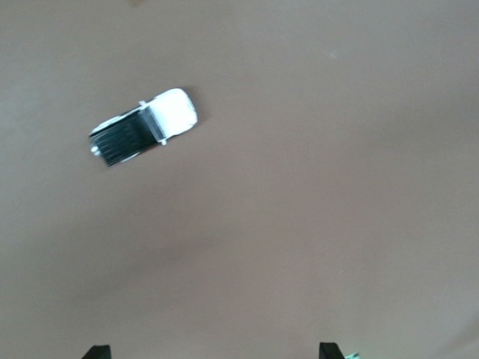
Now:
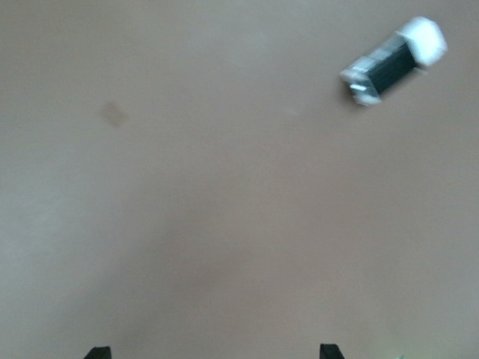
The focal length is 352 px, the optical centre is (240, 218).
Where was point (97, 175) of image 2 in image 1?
[94, 58]
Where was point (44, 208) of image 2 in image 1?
[21, 78]
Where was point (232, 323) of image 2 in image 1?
[197, 271]
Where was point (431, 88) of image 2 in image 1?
out of view
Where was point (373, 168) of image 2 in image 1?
[396, 146]
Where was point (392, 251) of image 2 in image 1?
[385, 242]
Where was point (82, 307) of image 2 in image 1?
[37, 208]
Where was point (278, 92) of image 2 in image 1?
[324, 28]
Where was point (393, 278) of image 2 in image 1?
[376, 271]
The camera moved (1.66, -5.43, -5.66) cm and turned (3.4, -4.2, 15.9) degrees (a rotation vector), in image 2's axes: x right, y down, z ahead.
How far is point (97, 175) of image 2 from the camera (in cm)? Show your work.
In image 1: (94, 58)
Lens distortion: small
With the camera's turn undone = (94, 58) rotated by (-3.4, 4.2, -15.9) degrees = (93, 127)
Shift in y = 127 - 175 = -48 px
Pixels from centre = 127 - 218 = -91 px
Depth = (focal length · move down - pixels from centre · move ahead) / shift = (352 · (-5.43) - (-91) · (-5.66)) / (-48) = (-1911.36 - 515.06) / (-48) = -2426.42 / (-48) = 50.6 cm
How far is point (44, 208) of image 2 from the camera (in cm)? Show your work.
In image 1: (21, 78)
Lens distortion: small
With the camera's turn undone = (21, 78) rotated by (-3.4, 4.2, -15.9) degrees = (33, 164)
Shift in y = 164 - 208 = -44 px
Pixels from centre = 164 - 218 = -54 px
Depth = (focal length · move down - pixels from centre · move ahead) / shift = (352 · (-5.43) - (-54) · (-5.66)) / (-44) = (-1911.36 - 305.64) / (-44) = -2217 / (-44) = 50.4 cm
